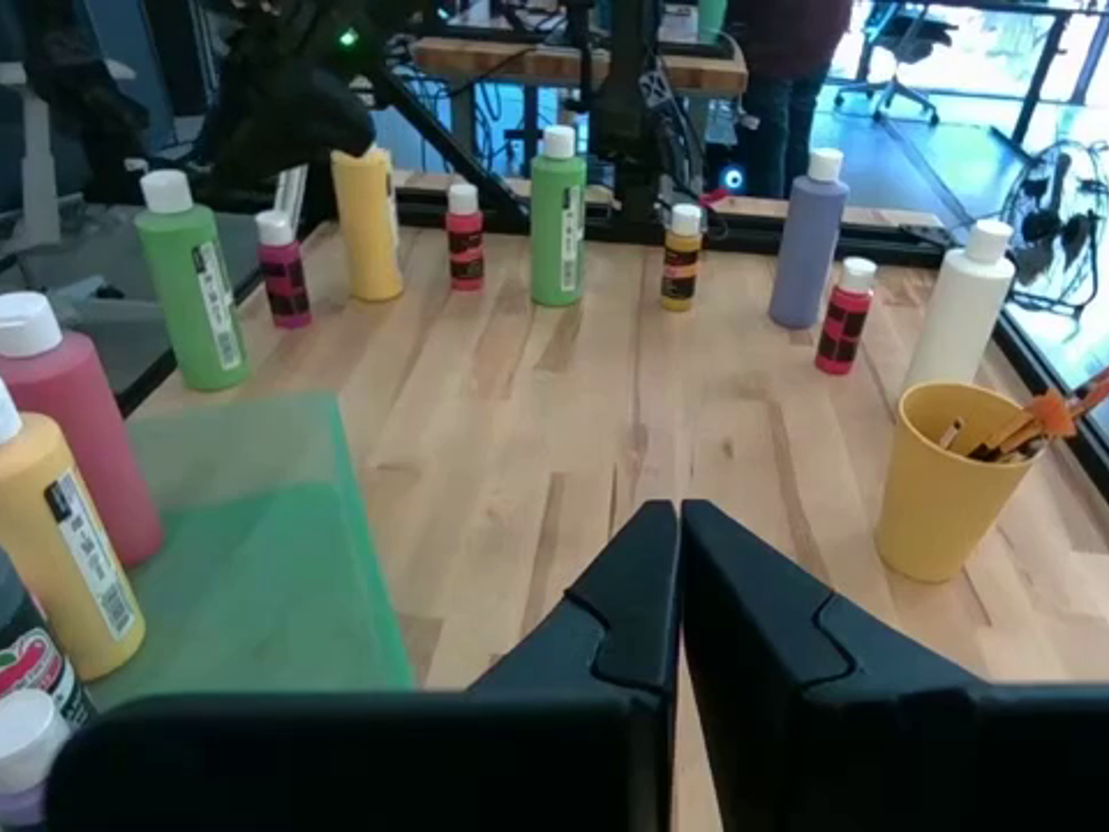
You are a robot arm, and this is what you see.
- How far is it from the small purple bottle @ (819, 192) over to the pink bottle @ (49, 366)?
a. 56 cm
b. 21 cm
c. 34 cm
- a. 56 cm
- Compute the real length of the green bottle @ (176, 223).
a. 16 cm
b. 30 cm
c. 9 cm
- a. 16 cm
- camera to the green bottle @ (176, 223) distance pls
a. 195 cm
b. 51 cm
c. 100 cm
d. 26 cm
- b. 51 cm
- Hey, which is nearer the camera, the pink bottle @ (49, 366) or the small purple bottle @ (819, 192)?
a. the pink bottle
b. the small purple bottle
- a. the pink bottle
